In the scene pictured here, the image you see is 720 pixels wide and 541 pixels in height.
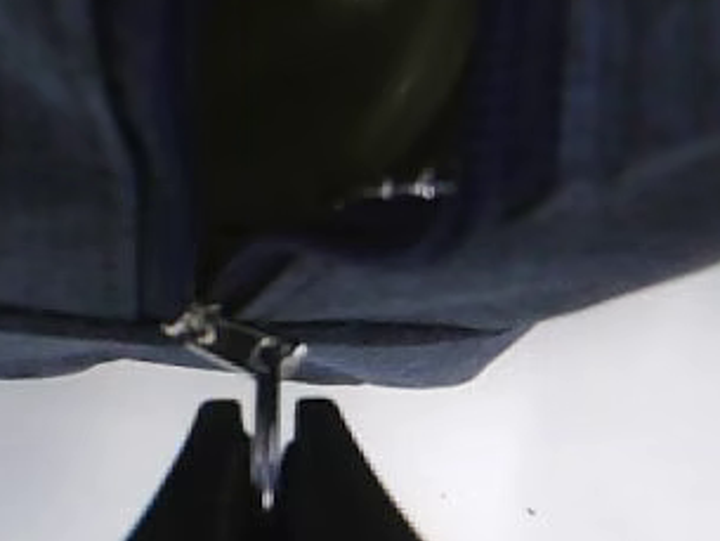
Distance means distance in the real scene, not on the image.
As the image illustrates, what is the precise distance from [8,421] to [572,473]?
0.366 feet

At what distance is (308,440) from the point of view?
0.354 feet

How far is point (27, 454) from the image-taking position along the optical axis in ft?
0.732

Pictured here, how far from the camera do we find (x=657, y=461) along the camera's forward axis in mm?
238

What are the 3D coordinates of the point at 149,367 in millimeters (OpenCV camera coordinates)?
(-42, 19, 228)

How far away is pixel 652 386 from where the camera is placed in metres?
0.241

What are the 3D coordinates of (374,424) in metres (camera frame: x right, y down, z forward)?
(0.003, 0.030, 0.231)

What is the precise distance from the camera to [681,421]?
9.46 inches

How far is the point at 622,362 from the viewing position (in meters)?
0.241

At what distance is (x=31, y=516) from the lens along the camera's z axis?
0.222 metres

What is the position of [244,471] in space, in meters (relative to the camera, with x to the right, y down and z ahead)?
(-0.010, 0.018, 0.102)

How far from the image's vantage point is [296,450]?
10.6cm

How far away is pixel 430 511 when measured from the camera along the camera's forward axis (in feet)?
0.752
